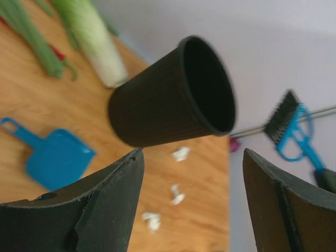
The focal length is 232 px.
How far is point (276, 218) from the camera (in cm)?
8.7
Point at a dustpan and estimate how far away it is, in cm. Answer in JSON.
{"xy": [58, 156], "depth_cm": 46.7}
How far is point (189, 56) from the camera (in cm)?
58.2
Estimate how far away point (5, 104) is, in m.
0.419
